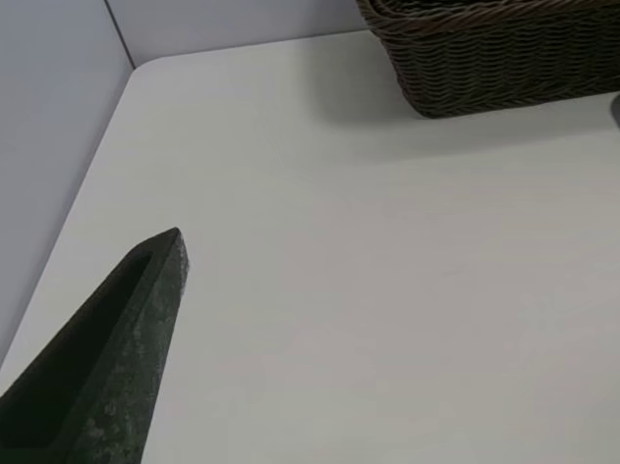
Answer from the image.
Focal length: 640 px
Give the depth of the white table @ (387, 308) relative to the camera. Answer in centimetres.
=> Approximately 37 cm.
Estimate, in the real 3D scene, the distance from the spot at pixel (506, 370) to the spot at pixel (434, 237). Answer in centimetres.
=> Approximately 11 cm.
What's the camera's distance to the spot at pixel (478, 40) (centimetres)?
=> Approximately 43 cm.
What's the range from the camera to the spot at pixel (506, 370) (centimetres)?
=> Approximately 32 cm.
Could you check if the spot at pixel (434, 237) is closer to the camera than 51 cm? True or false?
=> True.
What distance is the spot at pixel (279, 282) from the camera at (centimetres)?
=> Approximately 40 cm.
